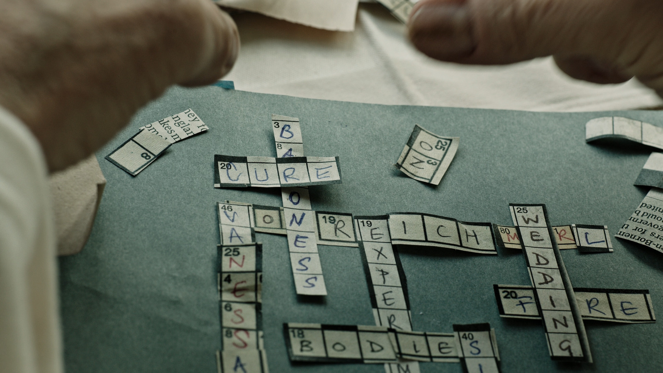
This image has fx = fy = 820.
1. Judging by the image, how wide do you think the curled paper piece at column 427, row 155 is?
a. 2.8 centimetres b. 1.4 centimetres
b
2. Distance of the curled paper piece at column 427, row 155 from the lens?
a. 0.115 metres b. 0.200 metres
b
